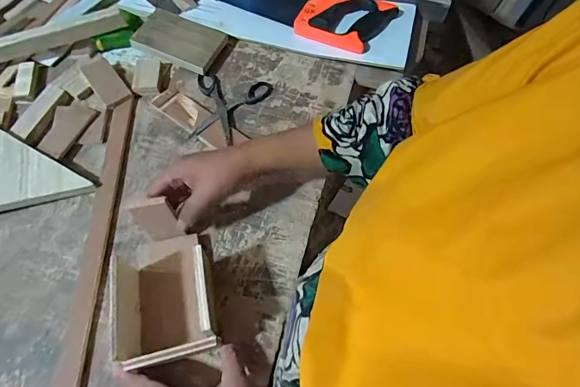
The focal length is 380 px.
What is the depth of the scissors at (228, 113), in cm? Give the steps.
Edges: (197, 81), (273, 91)
True size across the line of sight ≈ 11.2 cm
Apparent size = √((273 - 197)² + (91 - 81)²) = 77 px
Distance from the camera = focal length · true size / apparent size = 380 · 11.2 / 77 = 55.3 cm
